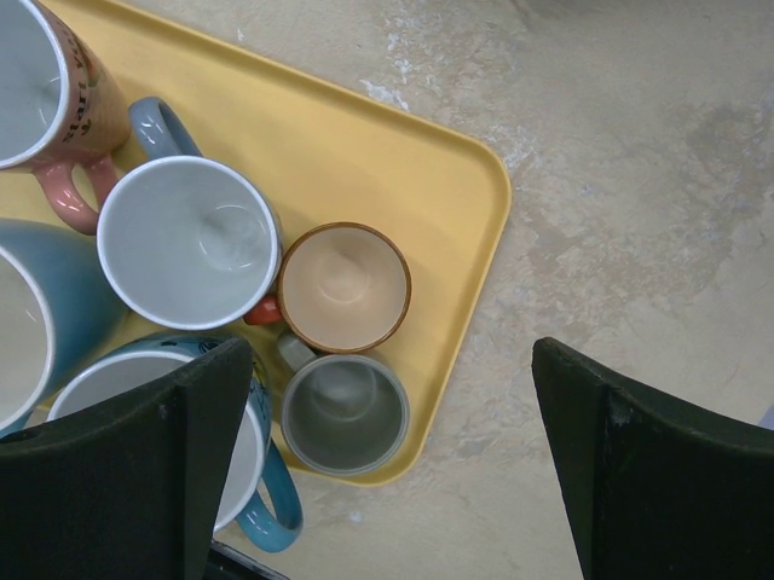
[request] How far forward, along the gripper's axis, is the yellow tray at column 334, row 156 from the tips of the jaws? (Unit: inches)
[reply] 5.9 inches.
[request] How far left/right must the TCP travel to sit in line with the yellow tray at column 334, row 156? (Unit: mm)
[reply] 33 millimetres to the left.
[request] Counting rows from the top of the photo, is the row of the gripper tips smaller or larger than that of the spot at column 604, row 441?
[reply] Smaller.
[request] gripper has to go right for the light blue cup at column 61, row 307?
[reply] No.
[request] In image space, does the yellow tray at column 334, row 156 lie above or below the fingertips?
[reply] Above.
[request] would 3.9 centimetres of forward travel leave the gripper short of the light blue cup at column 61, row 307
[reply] No.
